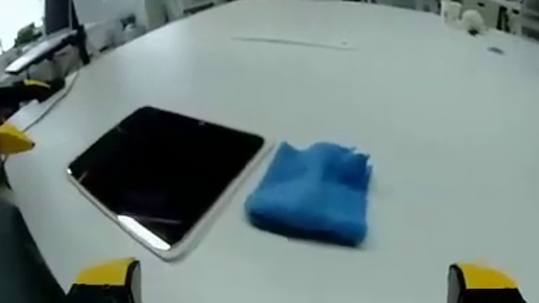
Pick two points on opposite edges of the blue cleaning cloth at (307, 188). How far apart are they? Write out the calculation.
True size ≈ 9.0 cm
Endpoints: (261, 181), (365, 198)
Size in the image = √((365 − 261)² + (198 − 181)²) = 105 px
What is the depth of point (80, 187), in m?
0.251
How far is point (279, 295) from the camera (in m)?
0.165
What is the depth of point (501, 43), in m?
0.614
